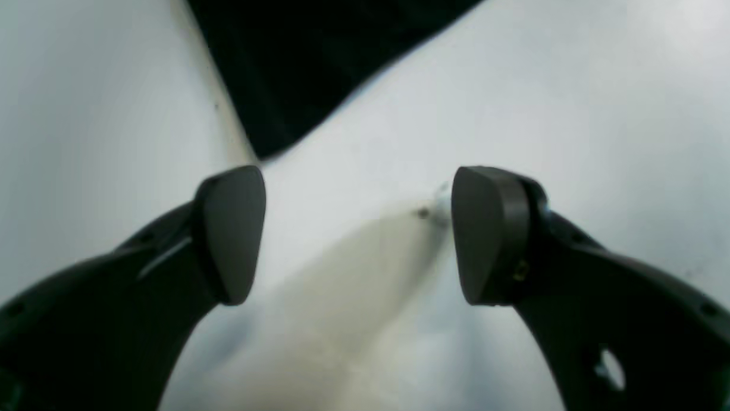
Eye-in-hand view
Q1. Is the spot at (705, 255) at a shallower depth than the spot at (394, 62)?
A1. yep

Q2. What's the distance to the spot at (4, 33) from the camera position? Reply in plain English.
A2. The spot at (4, 33) is at a depth of 27.0 cm.

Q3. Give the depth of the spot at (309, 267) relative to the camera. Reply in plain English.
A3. Measured from the camera, the spot at (309, 267) is 14.6 cm away.

